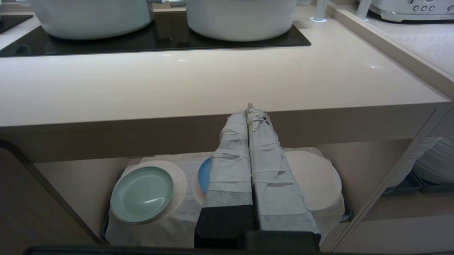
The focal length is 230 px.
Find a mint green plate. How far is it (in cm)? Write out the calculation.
Location: (142, 193)
Opposite edges: (111, 195), (172, 195)
Apparent size = 172 - 111 = 61 px
Physical size: about 18.9 cm
Distance = focal length * physical size / apparent size = 230 * 18.9 / 61 = 71.3 cm
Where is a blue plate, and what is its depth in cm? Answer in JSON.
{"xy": [204, 169], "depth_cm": 77.3}
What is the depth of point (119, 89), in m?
0.43
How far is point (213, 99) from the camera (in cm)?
40.4
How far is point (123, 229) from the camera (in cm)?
66.1
